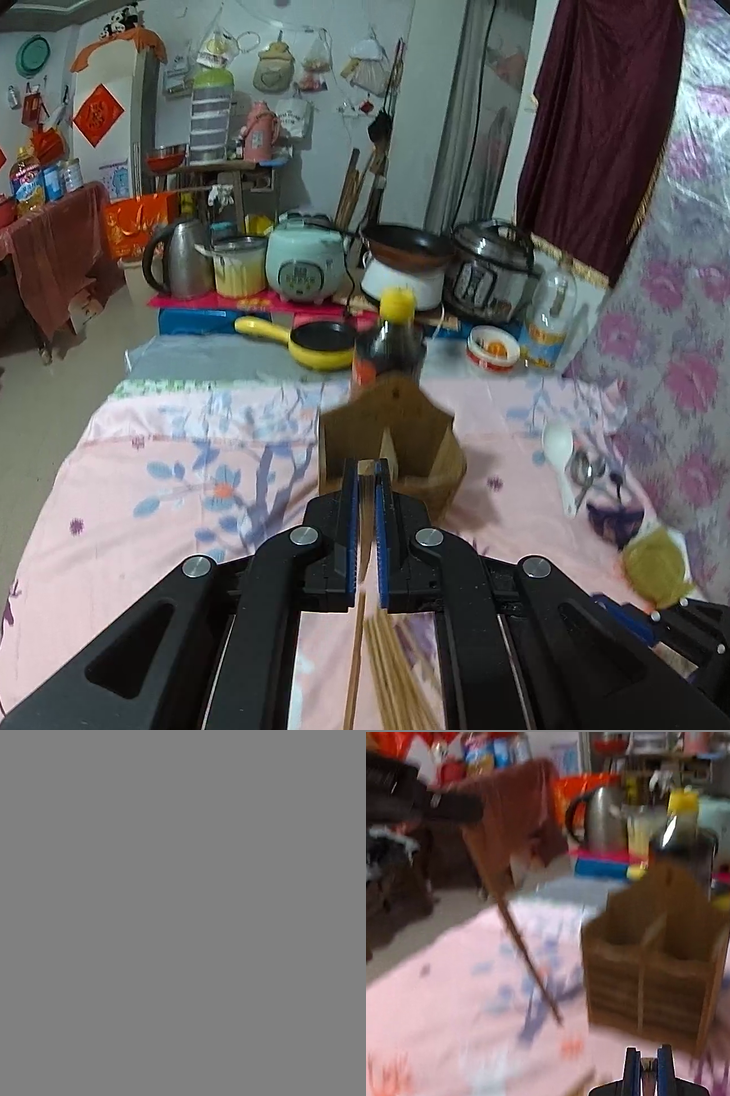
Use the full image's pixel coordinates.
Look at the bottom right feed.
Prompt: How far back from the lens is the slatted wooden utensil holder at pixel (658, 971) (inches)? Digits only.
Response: 12

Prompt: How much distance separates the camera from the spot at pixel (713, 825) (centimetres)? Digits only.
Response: 80

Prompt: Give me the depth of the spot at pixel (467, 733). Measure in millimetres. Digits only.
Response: 1775

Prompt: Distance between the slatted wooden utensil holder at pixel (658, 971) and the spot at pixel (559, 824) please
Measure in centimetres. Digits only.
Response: 208

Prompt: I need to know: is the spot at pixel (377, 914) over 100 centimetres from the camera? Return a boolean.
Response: true

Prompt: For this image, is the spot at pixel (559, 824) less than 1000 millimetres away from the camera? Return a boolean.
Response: false

